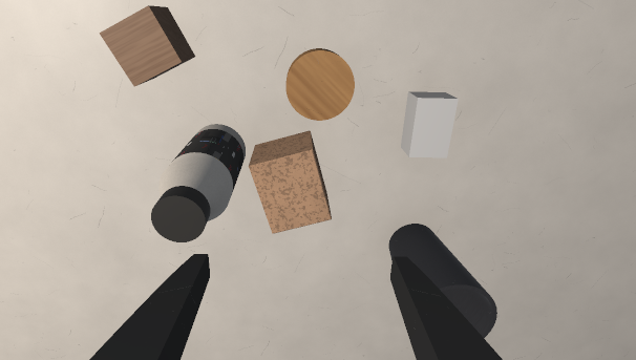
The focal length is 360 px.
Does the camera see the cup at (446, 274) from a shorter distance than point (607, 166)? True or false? true
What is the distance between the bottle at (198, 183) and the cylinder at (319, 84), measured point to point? Best guess: 4.6 inches.
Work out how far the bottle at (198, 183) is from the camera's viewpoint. 8.4 inches, roughly.
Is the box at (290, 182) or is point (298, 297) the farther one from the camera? Point (298, 297), by depth.
